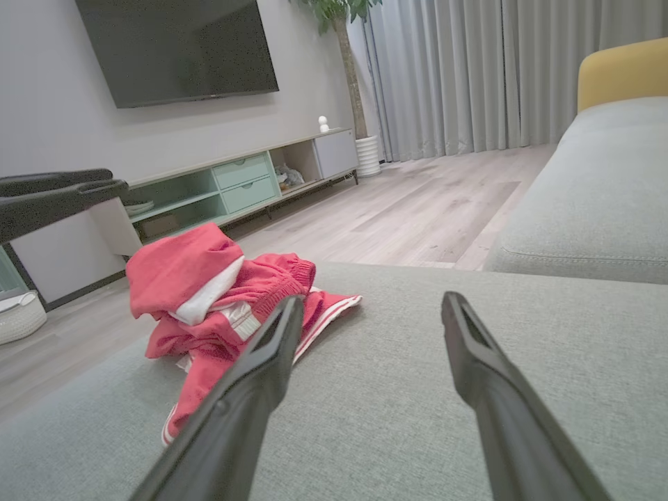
Give me the depth of the spot at pixel [35, 439]. Answer in a sentence. -> From the lens, the spot at pixel [35, 439] is about 1.1 feet away.
Distance of the spot at pixel [617, 42] from camera < 17 feet? -> yes
Need the farther of the spot at pixel [500, 173] and the spot at pixel [152, 208] from the camera. Answer in a sentence. -> Ranking the spot at pixel [500, 173] and the spot at pixel [152, 208] by depth, the farther comes out as the spot at pixel [500, 173].
Please report the distance between the lens and the spot at pixel [60, 149]. Answer in a sentence. -> From the look of it, the spot at pixel [60, 149] is 6.1 feet from the camera.
Looking at this photo, what's the depth of the spot at pixel [603, 74]? Answer in a sentence. -> From where the picture was taken, the spot at pixel [603, 74] is about 6.8 feet away.
